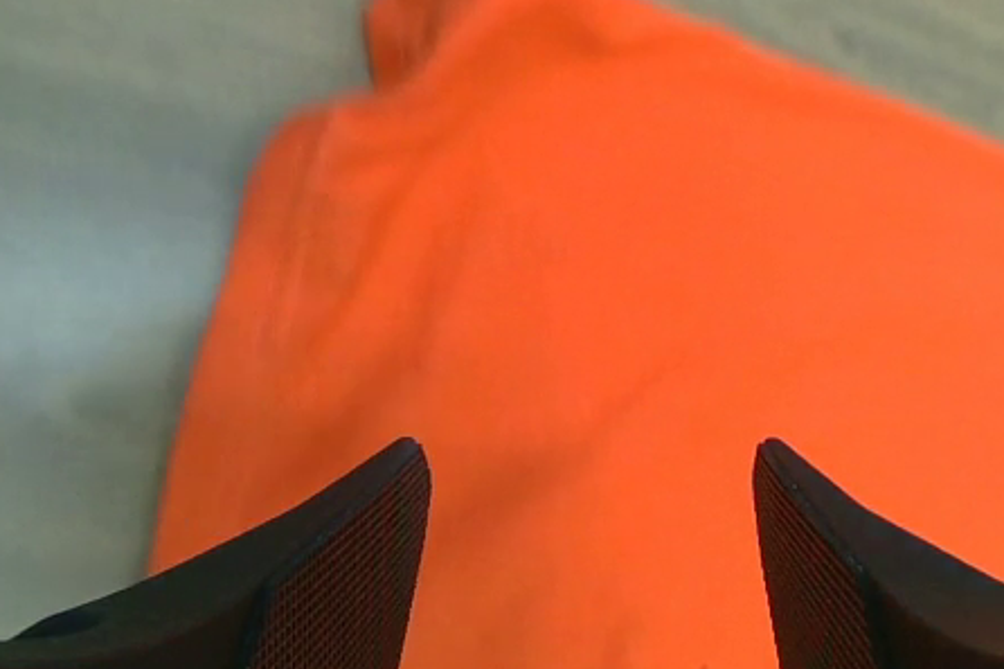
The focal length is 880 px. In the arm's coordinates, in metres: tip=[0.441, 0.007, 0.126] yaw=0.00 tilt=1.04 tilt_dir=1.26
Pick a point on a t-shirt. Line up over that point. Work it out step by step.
T-shirt: at (604, 246)
Going straight down, the gripper lands at: (418, 435)
Offset right in the image ≈ 0.058 m
Offset up in the image ≈ 0.058 m
Image right, in the arm's axes = (cos(yaw), sin(yaw)) = (cos(0.00), sin(0.00)) = (1.000, 0.000)
Image up, in the arm's axes = (-sin(yaw), cos(yaw)) = (0.000, 1.000)
Move = offset right × image right + offset up × image up = 0.058 × (1.000, 0.000) + 0.058 × (0.000, 1.000) = (0.058, 0.058) m
Goal = tip + move = (0.441, 0.007) + (0.058, 0.058) = (0.499, 0.065) m
Distance to move = √(0.058² + 0.058²) = 0.082 m
Lined up to begin with (within 0.02 m)? 0.082 ≥ 0.02, so no
